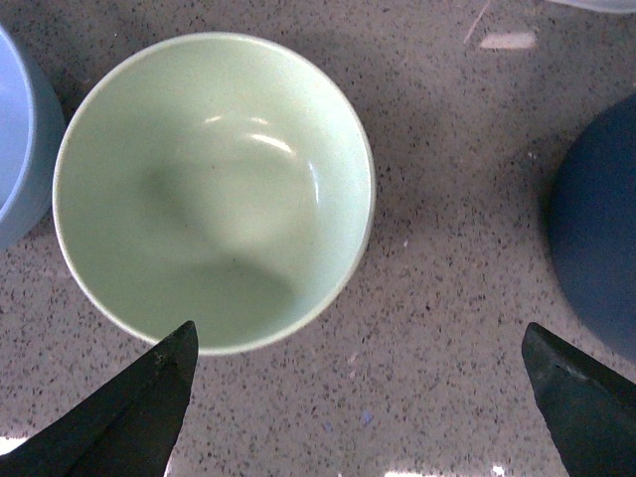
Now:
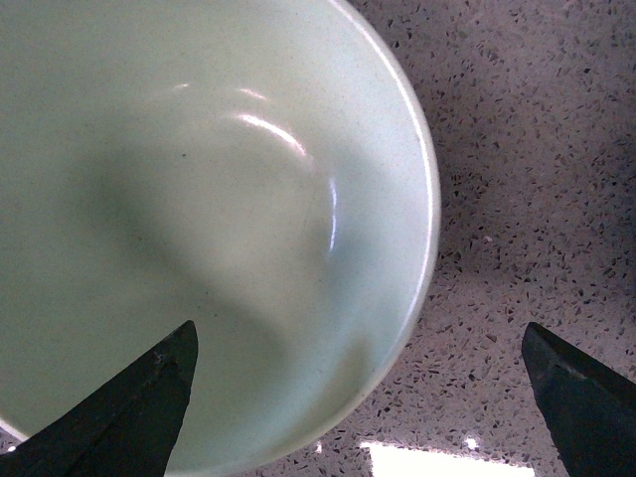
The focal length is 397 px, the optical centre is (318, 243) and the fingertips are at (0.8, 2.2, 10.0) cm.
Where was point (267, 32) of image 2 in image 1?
[266, 81]
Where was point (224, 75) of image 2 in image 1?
[238, 110]
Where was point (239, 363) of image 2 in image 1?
[260, 299]
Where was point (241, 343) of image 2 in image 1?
[260, 289]
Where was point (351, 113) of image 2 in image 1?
[320, 125]
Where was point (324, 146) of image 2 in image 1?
[308, 152]
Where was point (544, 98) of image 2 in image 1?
[456, 110]
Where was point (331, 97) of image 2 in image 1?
[308, 120]
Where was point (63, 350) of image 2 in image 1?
[143, 294]
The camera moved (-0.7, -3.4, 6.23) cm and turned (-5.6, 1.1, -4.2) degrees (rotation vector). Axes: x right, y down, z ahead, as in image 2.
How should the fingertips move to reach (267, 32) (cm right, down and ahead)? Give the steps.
In image 1: (266, 81)
Lens distortion: small
With the camera's turn undone = (266, 81) rotated by (5.6, -1.1, 4.2) degrees = (270, 29)
Shift in x = 270 - 267 = 3 px, too small to triangulate
Depth by eye ≈ 10.9 cm
Right of the camera = (x - centre x) · depth / focal length = (267 - 318) · 10.9 / 397 = -1.4 cm
Down from the camera = (y - centre y) · depth / focal length = (32 - 243) · 10.9 / 397 = -5.8 cm
From the fingertips = (right, down, depth) - fingertips = (-1.4, -5.8, 10.9) - (0.8, 2.2, 10.0) = (-2.2, -8.0, 0.9) cm
Between the fingers? no
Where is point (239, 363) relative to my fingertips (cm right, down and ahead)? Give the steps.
In image 1: (260, 299)
Lens distortion: small
With the camera's turn undone = (260, 299) rotated by (5.6, -1.1, 4.2) degrees = (250, 255)
Shift in y = 255 - 363 = -108 px
Pixels from centre = 255 - 243 = 12 px
Depth = (focal length · move down - pixels from centre · move ahead) / shift = (397 · (-3.4) - 12 · 6.23) / (-108) = (-1349.8 - 74.76) / (-108) = -1424.56 / (-108) = 13.2 cm
Right of the camera = (x - centre x) · depth / focal length = (239 - 318) · 13.2 / 397 = -2.6 cm
Down from the camera = (y - centre y) · depth / focal length = (363 - 243) · 13.2 / 397 = 4.0 cm
From the fingertips = (right, down, depth) - fingertips = (-2.6, 4.0, 13.2) - (0.8, 2.2, 10.0) = (-3.4, 1.8, 3.2) cm
Between the fingers? no
